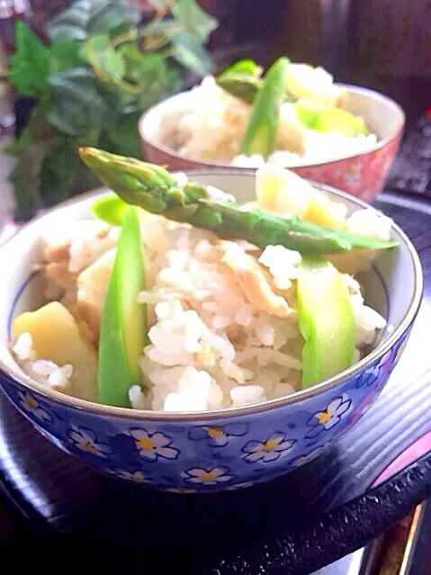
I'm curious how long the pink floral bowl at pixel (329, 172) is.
0.102 m.
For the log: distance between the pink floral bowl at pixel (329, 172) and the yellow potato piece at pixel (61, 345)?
0.134 m.
